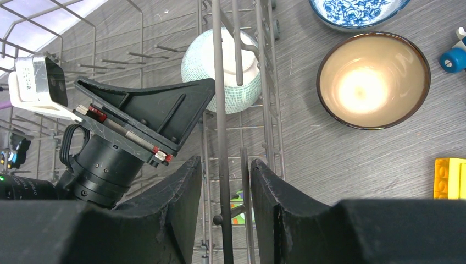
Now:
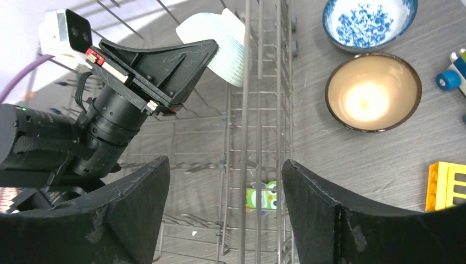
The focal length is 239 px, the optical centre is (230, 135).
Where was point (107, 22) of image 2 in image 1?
[47, 6]
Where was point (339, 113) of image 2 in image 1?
[333, 105]
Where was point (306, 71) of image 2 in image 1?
[291, 56]
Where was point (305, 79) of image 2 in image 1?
[290, 66]
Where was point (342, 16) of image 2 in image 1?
out of view
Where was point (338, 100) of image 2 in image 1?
[331, 91]
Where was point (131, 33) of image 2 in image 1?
[79, 20]
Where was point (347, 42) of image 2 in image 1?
[337, 19]
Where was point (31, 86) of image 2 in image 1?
out of view
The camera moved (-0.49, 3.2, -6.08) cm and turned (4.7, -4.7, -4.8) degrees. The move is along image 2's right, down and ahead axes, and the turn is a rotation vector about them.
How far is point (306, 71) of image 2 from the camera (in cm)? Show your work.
Same point in image 1: (291, 56)
Lens distortion: small
With the camera's turn undone = (291, 56) rotated by (-4.7, 4.7, 4.8) degrees = (316, 82)
Disparity in y = 82 − 71 = 11 px
Pixels from centre = 82 − 135 = -53 px
Depth = (focal length × move down − pixels from centre × move ahead) ÷ disparity = (239 × 3.2 − (-53) × (-6.08)) ÷ 11 = (764.8 − 322.24) ÷ 11 = 442.56 ÷ 11 = 40.2 cm
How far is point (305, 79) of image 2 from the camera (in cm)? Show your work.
Same point in image 1: (290, 66)
Lens distortion: small
With the camera's turn undone = (290, 66) rotated by (-4.7, 4.7, 4.8) degrees = (315, 91)
Disparity in y = 91 − 79 = 12 px
Pixels from centre = 91 − 135 = -44 px
Depth = (focal length × move down − pixels from centre × move ahead) ÷ disparity = (239 × 3.2 − (-44) × (-6.08)) ÷ 12 = (764.8 − 267.52) ÷ 12 = 497.28 ÷ 12 = 41.4 cm
